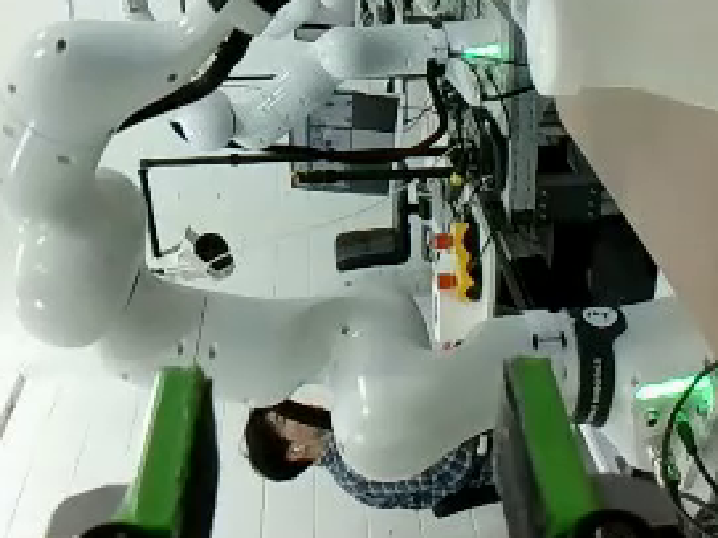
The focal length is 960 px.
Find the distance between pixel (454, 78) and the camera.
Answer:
Roughly 2.041 meters from the viewpoint.
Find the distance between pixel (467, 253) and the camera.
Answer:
Roughly 2.176 meters from the viewpoint.
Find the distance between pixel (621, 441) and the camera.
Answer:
Roughly 0.971 meters from the viewpoint.
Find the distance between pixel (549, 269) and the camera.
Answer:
Roughly 2.748 meters from the viewpoint.
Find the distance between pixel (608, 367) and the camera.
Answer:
Roughly 0.937 meters from the viewpoint.
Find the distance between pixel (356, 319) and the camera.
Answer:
Roughly 0.979 meters from the viewpoint.
